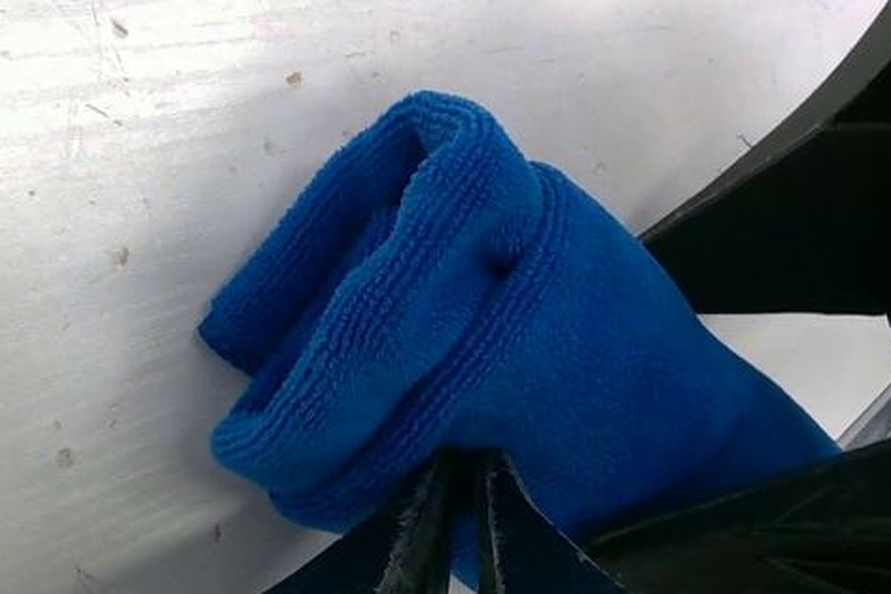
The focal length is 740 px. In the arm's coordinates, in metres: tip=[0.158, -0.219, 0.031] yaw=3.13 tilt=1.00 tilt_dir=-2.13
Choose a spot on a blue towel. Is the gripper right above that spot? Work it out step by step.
Blue towel: at (458, 309)
Going straight down, the gripper lands at: (465, 455)
Offset right in the picture: about -0.017 m
Offset up in the picture: about 0.030 m
Picture right, in the arm's axes = (cos(yaw), sin(yaw)) = (cos(3.13), sin(3.13)) = (-1.000, 0.012)
Picture up, in the arm's axes = (-sin(yaw), cos(yaw)) = (-0.012, -1.000)
Move = offset right * picture right + offset up * picture up = -0.017 * (-1.000, 0.012) + 0.030 * (-0.012, -1.000) = (0.017, -0.030) m
New position = tip + move = (0.158, -0.219) + (0.017, -0.030) = (0.175, -0.249) m
Length of the move = sqrt(0.017^2 + (-0.030)^2) = 0.034 m
Lined up (within 0.02 m)? 0.034 >= 0.02, so no
